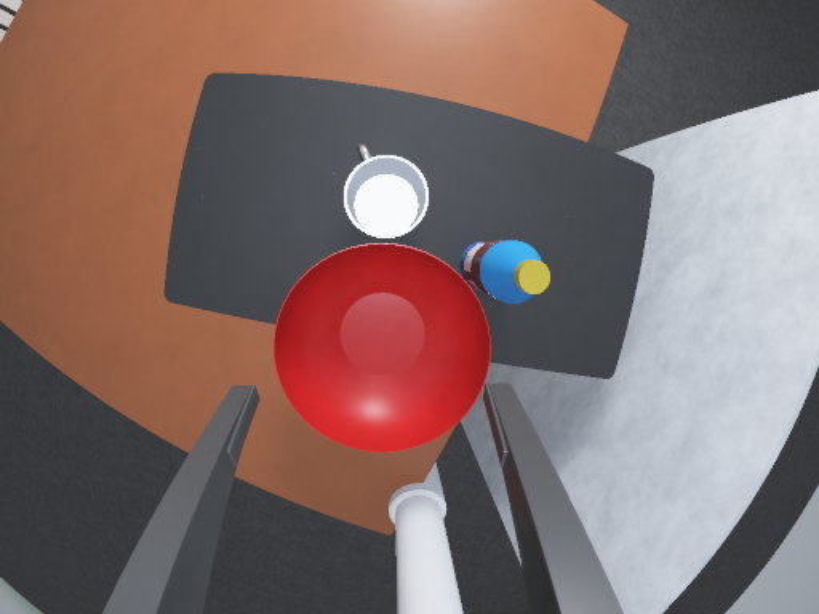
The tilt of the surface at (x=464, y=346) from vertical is 36°.
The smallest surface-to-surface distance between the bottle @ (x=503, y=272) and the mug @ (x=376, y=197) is 74 mm.
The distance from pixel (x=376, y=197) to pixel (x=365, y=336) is 181 mm.
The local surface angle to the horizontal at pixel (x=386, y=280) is 35°.
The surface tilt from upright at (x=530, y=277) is 89°.
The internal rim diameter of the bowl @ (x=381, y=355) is 236 mm.
